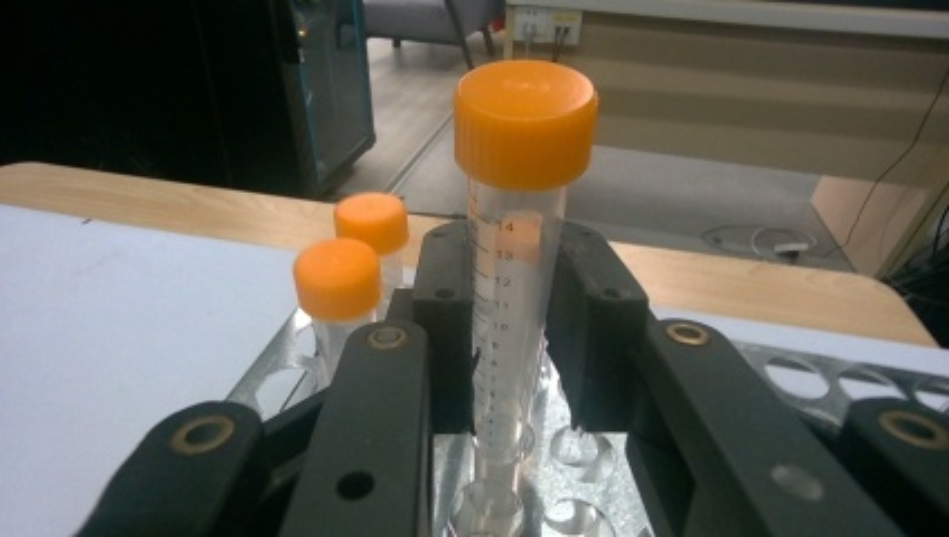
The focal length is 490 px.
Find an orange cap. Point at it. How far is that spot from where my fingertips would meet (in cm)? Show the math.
Where the fingertips would meet: pixel (512, 297), depth ≈ 11.2 cm
Orange cap: pixel (524, 101), depth ≈ 6.0 cm
Ahead = object depth − fingertip depth = 6.0 − 11.2 = -5.2 cm
Right of the fingertips ≈ -0.3 cm
Down from the fingertips ≈ -2.7 cm
Straight-line distance = √(ahead² + right² + down²) = √((-5.2)² + (-0.3)² + (-2.7)²) = 5.9 cm
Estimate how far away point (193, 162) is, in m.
1.327
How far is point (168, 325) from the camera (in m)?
0.280
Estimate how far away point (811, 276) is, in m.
0.371
